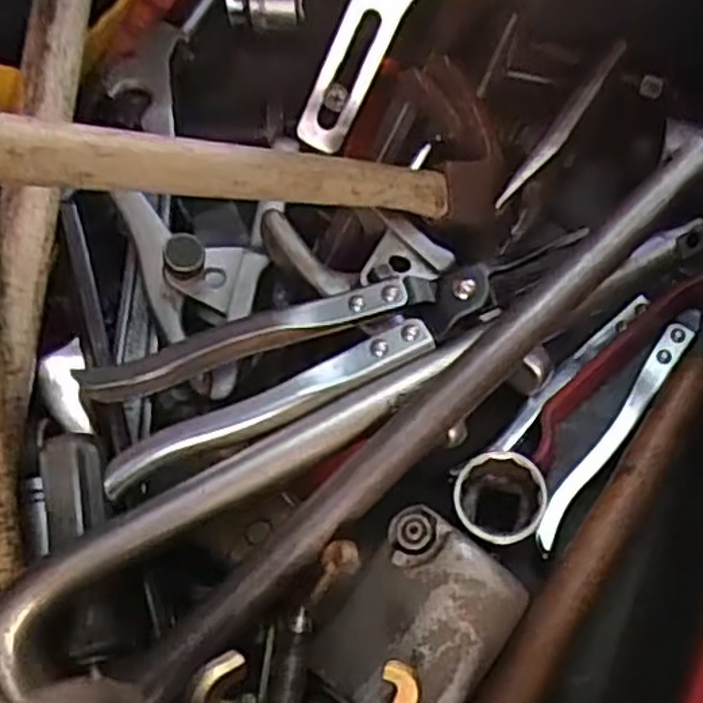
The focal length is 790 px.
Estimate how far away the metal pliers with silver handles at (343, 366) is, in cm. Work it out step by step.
Opposite edges: (106, 492), (582, 233)
Real size ≈ 25.3 cm
Size in pixels = sqrt((582 - 106)^2 + (492 - 233)^2) = 542 px
Depth = focal length * real size / size in pixels = 790 * 25.3 / 542 = 36.9 cm
